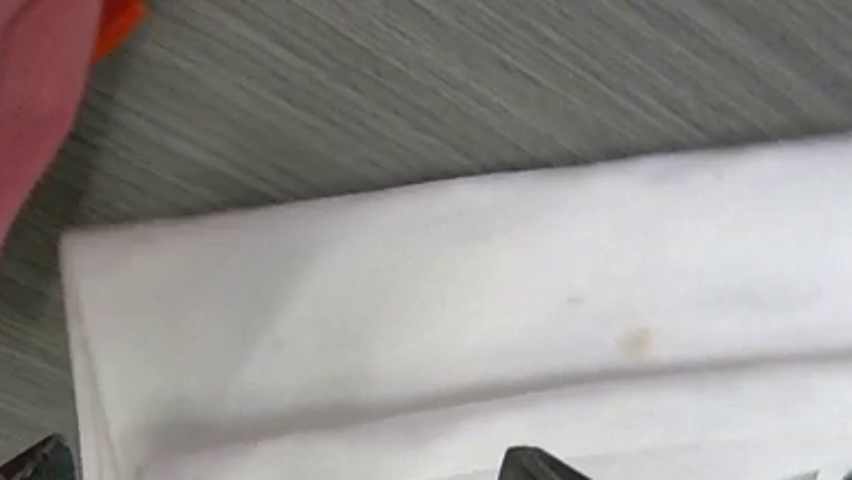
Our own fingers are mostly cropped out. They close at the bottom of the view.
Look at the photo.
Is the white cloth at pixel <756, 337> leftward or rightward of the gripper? With the gripper as reference, the white cloth at pixel <756, 337> sits to the right.
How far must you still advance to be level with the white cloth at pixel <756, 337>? Only counting the approach direction, the white cloth at pixel <756, 337> is forward of the fingertip plane by 3 inches.
